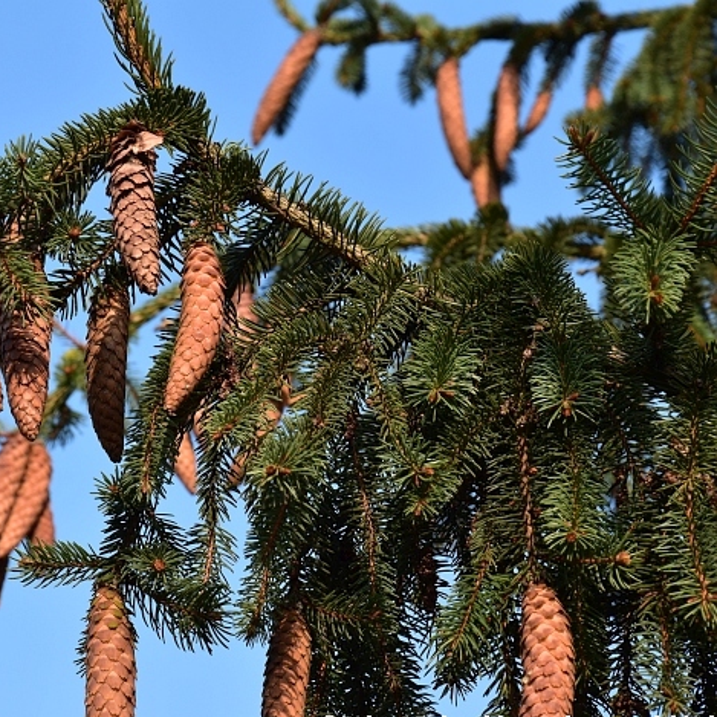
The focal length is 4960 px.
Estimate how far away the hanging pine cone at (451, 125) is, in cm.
699.5
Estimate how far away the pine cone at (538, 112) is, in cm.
703.3
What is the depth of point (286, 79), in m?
7.42
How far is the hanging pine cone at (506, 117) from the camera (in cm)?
688.6
